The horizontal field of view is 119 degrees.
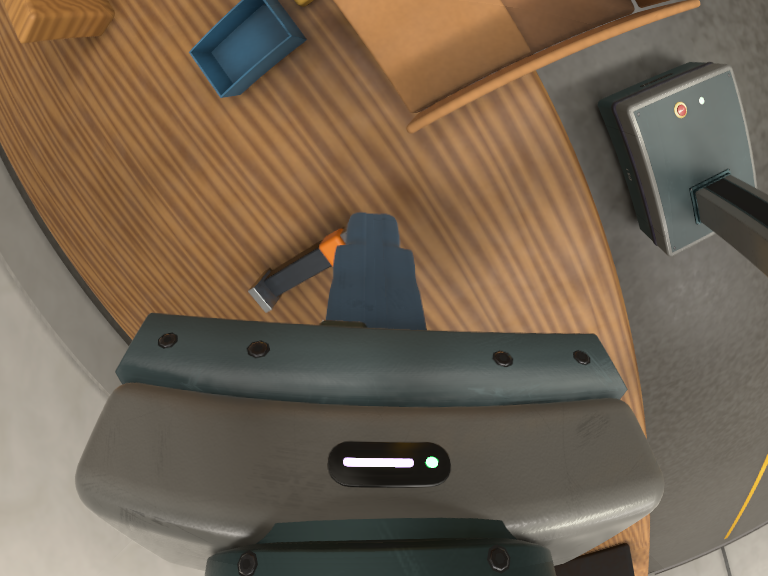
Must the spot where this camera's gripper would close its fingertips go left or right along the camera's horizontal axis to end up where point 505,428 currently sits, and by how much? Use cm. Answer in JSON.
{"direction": "right", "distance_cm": 2.7}

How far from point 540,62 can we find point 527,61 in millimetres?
14

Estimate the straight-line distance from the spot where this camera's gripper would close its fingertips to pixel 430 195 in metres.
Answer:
0.370

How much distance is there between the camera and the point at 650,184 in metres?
0.857

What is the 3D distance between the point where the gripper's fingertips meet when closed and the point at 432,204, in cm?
37.4

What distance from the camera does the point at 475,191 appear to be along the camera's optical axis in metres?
0.495

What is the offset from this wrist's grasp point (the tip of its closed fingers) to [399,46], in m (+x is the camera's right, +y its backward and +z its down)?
(0.017, -0.079, -0.160)

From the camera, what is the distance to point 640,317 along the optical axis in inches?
53.42

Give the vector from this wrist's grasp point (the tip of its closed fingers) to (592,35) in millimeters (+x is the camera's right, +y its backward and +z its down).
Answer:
(122, 12, -117)

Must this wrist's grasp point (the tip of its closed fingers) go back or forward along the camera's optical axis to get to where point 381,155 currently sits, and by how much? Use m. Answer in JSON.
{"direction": "forward", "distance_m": 0.327}

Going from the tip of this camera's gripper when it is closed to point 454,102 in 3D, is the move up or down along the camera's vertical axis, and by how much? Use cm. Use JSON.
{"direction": "up", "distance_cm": 7.9}

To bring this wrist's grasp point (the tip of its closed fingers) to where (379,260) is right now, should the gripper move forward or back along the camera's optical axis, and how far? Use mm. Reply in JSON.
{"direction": "back", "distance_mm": 36}

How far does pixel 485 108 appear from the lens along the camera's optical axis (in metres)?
0.433

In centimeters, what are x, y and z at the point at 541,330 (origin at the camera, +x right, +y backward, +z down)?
(27.2, -59.7, 7.3)

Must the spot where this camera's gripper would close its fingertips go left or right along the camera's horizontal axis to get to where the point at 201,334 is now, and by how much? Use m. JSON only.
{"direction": "left", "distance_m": 0.033}

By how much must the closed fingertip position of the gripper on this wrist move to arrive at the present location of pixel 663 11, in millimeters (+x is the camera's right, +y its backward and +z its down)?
(169, 34, -137)

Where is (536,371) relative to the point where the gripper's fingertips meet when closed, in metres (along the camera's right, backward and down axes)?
(0.038, 0.090, 0.042)

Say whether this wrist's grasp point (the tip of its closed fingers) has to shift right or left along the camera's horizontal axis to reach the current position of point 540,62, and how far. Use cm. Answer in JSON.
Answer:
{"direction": "right", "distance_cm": 9.1}

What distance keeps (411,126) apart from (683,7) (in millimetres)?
194
